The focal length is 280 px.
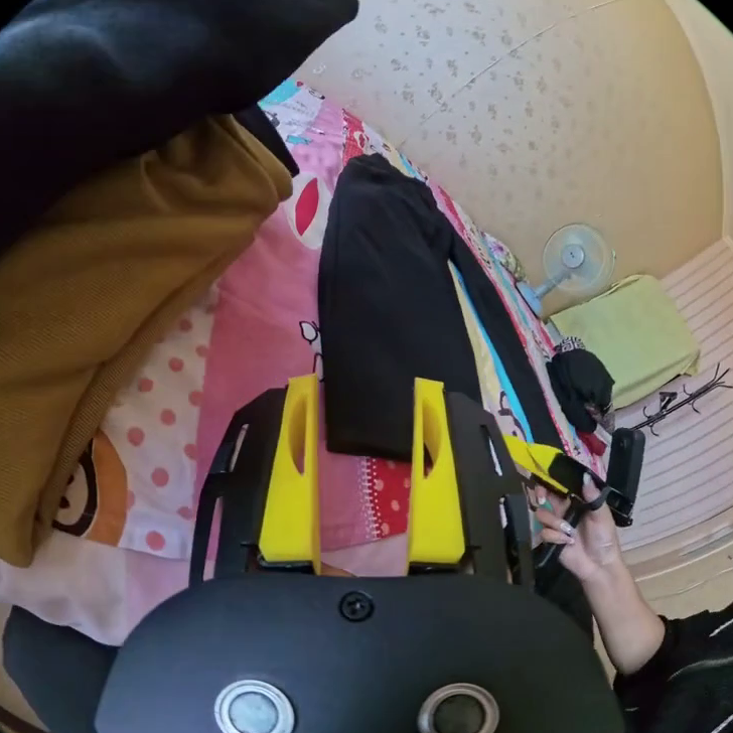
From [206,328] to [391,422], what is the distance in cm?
19.7

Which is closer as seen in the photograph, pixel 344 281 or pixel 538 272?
pixel 344 281

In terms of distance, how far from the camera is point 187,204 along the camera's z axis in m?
0.133

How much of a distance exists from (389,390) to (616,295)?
3.364 metres

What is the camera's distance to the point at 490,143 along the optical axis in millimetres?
1379

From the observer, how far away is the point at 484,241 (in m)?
1.784

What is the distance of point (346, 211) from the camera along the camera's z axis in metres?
0.483

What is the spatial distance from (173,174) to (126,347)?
104 millimetres

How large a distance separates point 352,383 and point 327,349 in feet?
0.146

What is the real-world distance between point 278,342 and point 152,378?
4.84 inches

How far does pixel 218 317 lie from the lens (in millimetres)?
230

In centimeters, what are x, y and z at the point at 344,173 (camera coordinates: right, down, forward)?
(-5.3, -47.6, 62.0)

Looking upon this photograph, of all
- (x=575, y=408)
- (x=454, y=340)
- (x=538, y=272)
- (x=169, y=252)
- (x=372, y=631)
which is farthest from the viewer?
(x=538, y=272)

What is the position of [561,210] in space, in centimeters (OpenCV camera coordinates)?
(147.9, -121.7, 172.2)

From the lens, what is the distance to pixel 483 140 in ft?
4.486

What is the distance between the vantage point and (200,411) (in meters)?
0.182

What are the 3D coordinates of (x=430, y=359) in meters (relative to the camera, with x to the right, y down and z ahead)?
(0.088, -0.010, 0.389)

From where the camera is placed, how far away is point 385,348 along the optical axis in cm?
34.4

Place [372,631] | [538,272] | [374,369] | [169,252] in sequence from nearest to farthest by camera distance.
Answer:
[372,631]
[169,252]
[374,369]
[538,272]

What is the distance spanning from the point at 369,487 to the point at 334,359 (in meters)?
0.131

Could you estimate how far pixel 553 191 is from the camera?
160.0 cm

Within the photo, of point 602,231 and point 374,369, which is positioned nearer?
point 374,369

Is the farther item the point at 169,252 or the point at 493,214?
the point at 493,214
